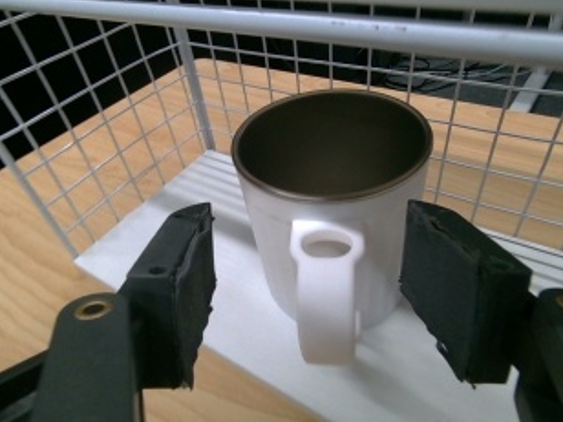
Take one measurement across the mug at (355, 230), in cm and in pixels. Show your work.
Actual size ≈ 12.4 cm
Endpoints: (317, 92), (380, 321)
Size in the image = √((380 - 317)² + (321 - 92)²) = 238 px
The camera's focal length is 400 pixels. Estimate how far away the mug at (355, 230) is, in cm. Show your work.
Distance = focal length × actual size / size in the image = 400 × 12.4 / 238 = 20.8 cm
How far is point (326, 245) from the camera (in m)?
0.155
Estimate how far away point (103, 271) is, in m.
0.271
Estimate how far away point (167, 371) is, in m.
0.074
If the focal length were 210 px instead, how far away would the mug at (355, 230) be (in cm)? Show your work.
Distance = focal length × actual size / size in the image = 210 × 12.4 / 238 = 10.9 cm
